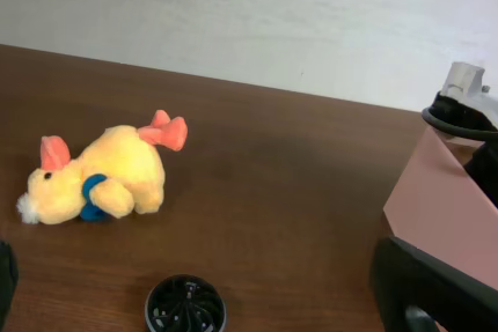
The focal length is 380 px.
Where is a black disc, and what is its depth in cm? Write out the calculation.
Pixel: (185, 308)
Edge pixels: (146, 303), (222, 303)
Apparent size = 222 − 146 = 76 px
Physical size ≈ 4.9 cm
Depth = focal length × physical size / apparent size = 380 × 4.9 / 76 = 24.5 cm
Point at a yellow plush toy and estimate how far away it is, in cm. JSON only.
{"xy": [93, 186], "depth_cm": 30.0}
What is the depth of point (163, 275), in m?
0.28
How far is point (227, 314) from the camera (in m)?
0.27
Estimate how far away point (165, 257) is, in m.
0.30
